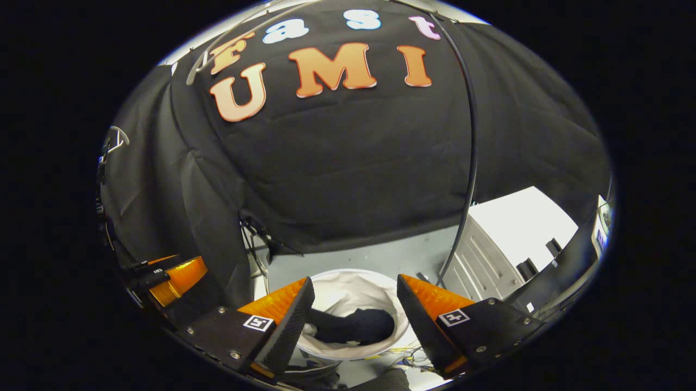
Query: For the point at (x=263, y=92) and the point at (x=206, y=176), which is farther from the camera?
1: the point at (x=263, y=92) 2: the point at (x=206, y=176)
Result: 2: the point at (x=206, y=176)
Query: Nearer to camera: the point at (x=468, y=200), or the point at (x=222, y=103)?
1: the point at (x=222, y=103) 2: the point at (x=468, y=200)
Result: 2: the point at (x=468, y=200)
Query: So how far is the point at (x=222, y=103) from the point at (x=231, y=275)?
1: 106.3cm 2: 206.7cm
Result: 1: 106.3cm
